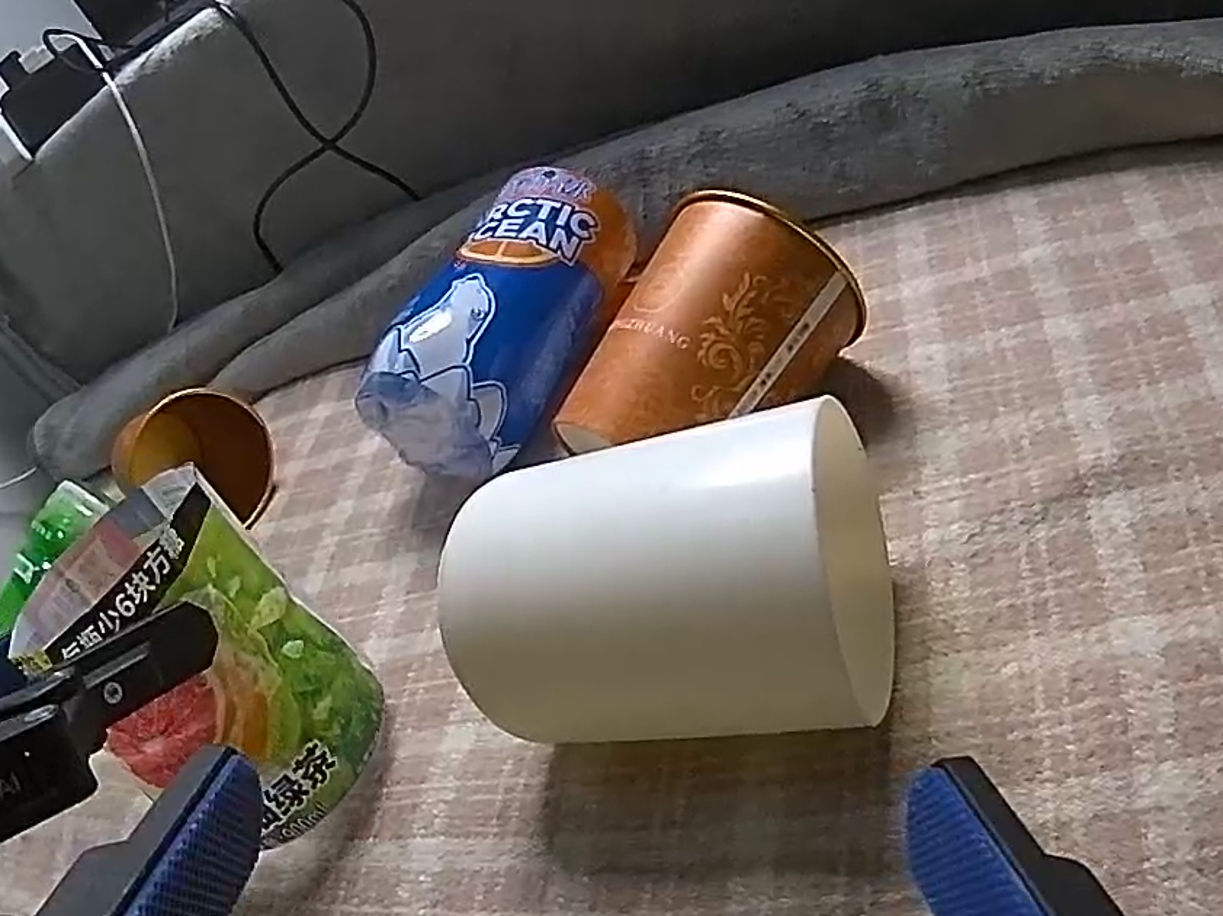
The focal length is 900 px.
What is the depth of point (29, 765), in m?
0.14
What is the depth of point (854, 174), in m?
0.33
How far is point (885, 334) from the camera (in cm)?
28.7
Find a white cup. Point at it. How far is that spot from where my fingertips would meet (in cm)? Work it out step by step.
Where the fingertips would meet: pixel (584, 767), depth: about 12.9 cm
White cup: pixel (696, 581), depth: about 17.4 cm
Ahead = object depth - fingertip depth = 17.4 - 12.9 = 4.5 cm
Right of the fingertips: about 2.2 cm
Down from the fingertips: about -2.5 cm
Straight-line distance = sqrt(ahead^2 + right^2 + down^2) = sqrt(4.5^2 + 2.2^2 + (-2.5)^2) = 5.6 cm
